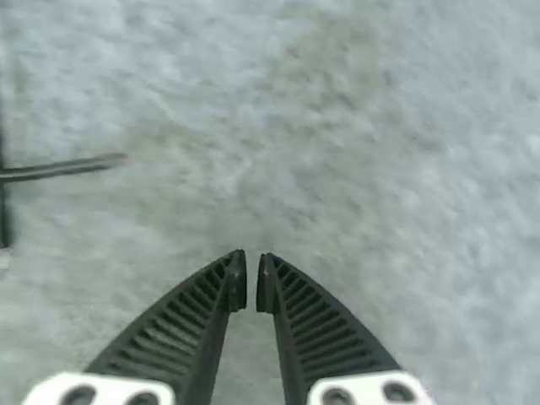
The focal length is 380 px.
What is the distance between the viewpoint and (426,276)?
0.151 m

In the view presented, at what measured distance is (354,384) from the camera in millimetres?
75

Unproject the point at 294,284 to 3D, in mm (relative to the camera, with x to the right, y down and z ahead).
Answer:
(4, 24, 111)

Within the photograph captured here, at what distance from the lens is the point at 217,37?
136mm

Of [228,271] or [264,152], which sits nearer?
[228,271]

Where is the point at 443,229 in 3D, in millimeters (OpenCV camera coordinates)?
(66, 10, 153)

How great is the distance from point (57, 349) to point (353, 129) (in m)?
0.126

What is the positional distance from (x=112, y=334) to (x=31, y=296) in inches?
1.08

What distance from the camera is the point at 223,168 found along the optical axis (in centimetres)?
13.4

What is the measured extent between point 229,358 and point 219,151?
0.072m

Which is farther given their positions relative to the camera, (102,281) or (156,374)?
(102,281)

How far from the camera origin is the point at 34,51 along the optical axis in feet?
0.403

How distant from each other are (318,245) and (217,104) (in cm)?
6.3

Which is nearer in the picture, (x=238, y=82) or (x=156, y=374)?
(x=156, y=374)

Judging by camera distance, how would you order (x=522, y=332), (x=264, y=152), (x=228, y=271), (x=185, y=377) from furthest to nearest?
(x=522, y=332) → (x=264, y=152) → (x=228, y=271) → (x=185, y=377)

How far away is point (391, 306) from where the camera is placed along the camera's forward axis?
0.482ft

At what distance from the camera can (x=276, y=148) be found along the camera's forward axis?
5.48 inches

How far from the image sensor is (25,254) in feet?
0.393

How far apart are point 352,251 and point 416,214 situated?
3.1 cm

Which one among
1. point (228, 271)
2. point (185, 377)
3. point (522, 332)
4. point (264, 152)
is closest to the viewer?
point (185, 377)

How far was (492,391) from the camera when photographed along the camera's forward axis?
0.154 metres

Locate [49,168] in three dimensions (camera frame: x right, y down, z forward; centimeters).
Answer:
(-7.4, -1.1, 12.2)

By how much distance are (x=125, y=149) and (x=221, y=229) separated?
0.042m
